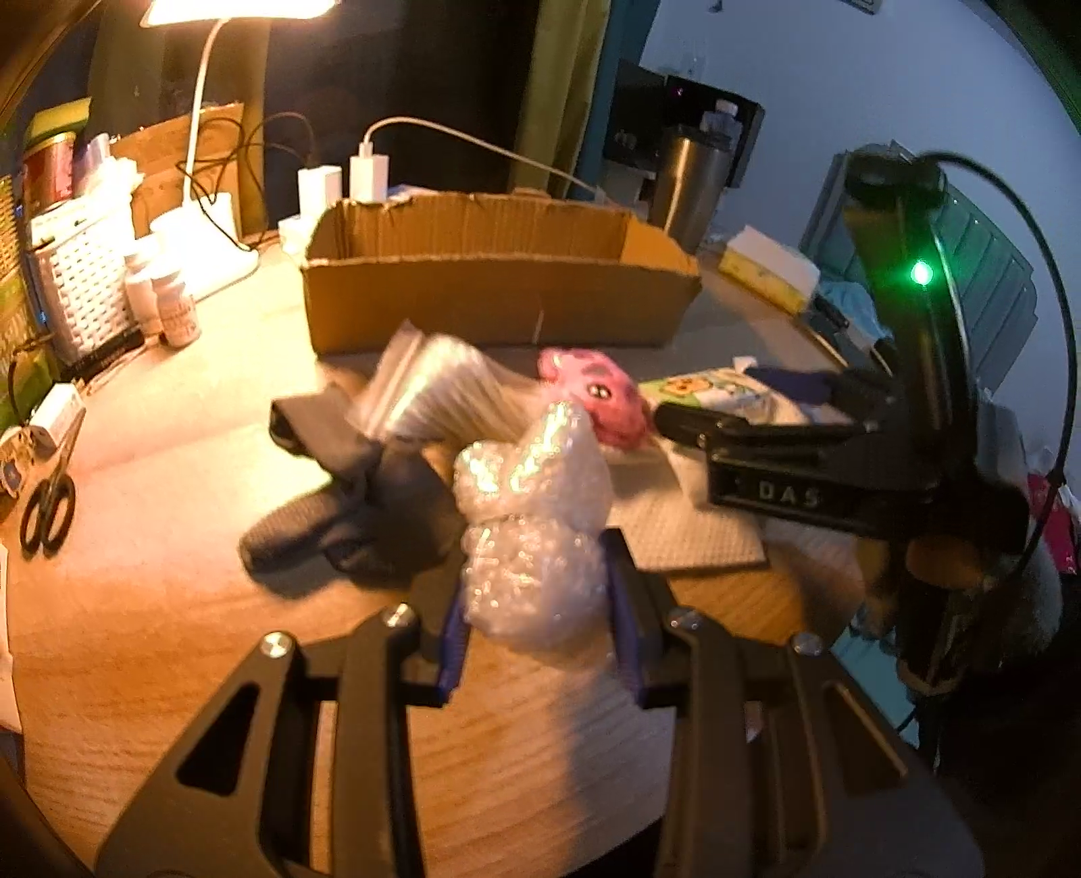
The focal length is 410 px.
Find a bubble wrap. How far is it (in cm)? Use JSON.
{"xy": [534, 501], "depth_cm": 10.4}
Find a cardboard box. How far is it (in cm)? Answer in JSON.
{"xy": [486, 269], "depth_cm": 21.2}
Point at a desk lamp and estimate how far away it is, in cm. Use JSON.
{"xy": [211, 263], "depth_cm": 27.0}
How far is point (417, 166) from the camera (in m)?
0.782
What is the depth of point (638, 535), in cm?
18.1
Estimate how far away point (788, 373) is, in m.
0.200
